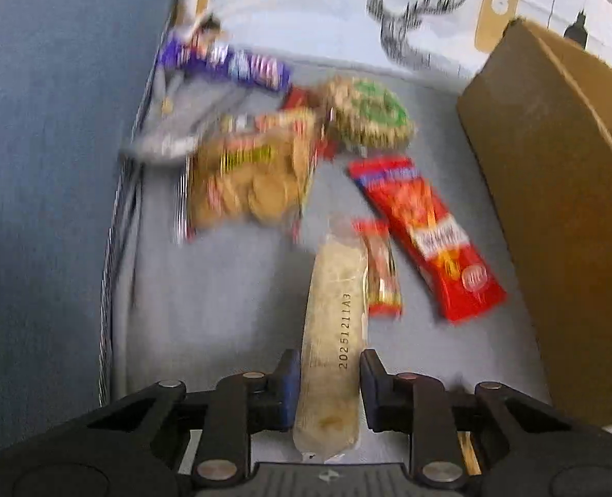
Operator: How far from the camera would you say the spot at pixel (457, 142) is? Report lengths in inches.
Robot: 13.6 in
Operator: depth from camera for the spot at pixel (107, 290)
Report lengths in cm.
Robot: 18.2 cm
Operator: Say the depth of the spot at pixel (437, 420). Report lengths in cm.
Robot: 7.5 cm
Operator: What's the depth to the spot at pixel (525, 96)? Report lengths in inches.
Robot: 10.5 in
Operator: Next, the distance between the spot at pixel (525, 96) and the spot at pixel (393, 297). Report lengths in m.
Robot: 0.209 m
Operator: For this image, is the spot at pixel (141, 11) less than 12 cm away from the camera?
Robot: no
